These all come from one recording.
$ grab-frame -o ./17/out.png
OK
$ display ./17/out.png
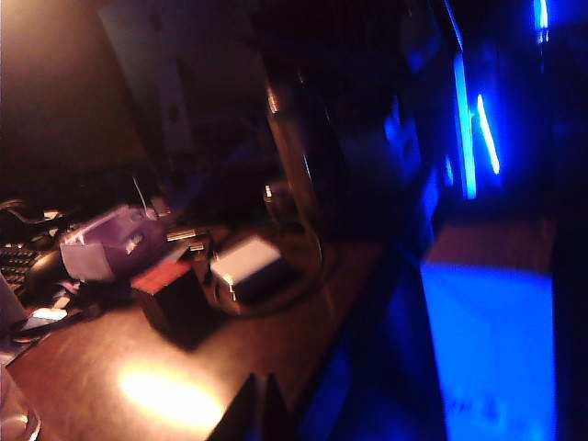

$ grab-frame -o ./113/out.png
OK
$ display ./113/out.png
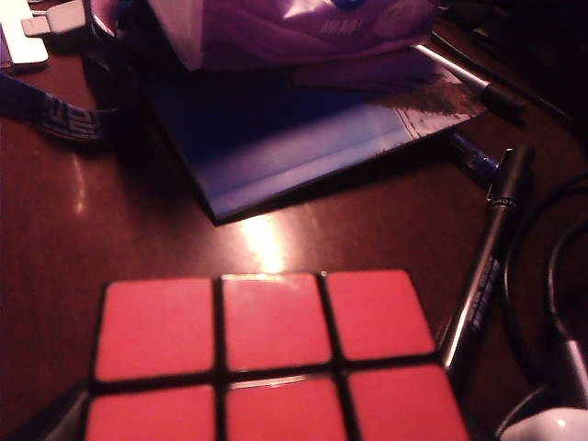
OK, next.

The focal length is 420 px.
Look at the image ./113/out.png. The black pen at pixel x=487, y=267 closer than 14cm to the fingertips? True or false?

True

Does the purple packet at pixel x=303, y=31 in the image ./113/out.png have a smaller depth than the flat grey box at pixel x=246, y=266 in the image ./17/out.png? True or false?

True

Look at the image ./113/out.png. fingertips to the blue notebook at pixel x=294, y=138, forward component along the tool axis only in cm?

Approx. 11.6cm

